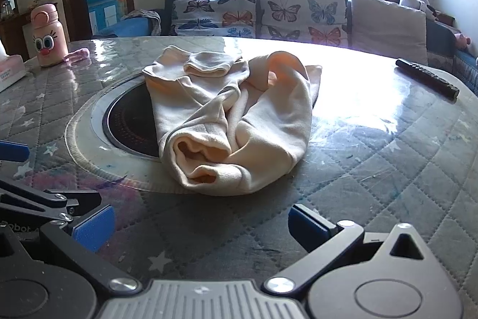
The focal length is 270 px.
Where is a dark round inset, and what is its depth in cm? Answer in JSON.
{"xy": [128, 122], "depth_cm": 32.3}
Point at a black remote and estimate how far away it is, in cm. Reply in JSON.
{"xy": [414, 70], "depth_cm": 41.9}
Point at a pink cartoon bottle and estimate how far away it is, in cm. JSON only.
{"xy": [48, 29], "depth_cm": 50.9}
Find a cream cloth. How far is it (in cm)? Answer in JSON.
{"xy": [234, 120], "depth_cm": 27.1}
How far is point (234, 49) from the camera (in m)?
0.53
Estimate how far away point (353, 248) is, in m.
0.07
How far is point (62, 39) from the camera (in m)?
0.56
